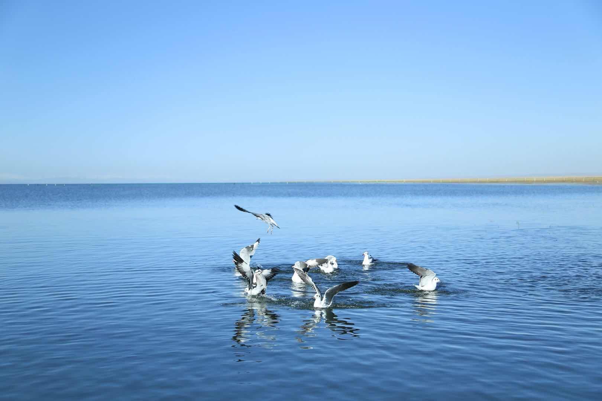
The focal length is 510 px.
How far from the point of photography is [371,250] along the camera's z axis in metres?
30.5

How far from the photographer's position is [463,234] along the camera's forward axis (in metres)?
37.4

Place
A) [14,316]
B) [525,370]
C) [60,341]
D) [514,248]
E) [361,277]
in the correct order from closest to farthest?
[525,370] < [60,341] < [14,316] < [361,277] < [514,248]

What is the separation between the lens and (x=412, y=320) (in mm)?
14945

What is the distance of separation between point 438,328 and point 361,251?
1620 centimetres

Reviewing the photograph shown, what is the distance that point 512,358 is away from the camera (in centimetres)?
1159

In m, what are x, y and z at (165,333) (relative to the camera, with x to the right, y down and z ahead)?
(-3.67, 3.62, 13.76)

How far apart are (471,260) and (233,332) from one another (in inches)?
629

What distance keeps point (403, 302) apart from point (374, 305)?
1.13 m

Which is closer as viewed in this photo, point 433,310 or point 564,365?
point 564,365

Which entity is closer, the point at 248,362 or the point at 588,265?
the point at 248,362

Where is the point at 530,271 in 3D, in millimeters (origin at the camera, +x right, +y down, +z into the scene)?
(10209, 3144, 22531)

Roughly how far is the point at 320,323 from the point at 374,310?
2.22m

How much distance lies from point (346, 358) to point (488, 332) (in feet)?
14.0

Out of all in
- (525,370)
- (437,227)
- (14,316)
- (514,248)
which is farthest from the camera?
(437,227)

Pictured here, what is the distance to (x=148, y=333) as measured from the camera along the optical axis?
13.8m

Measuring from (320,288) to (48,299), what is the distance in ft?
32.2

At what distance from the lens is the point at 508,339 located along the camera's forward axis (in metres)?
12.9

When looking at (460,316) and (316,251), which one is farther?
(316,251)

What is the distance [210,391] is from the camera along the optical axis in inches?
397

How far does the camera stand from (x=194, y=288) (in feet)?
64.8

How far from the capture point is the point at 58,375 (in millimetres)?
10859

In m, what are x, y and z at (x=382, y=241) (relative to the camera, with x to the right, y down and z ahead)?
(5.62, 2.82, 34.78)
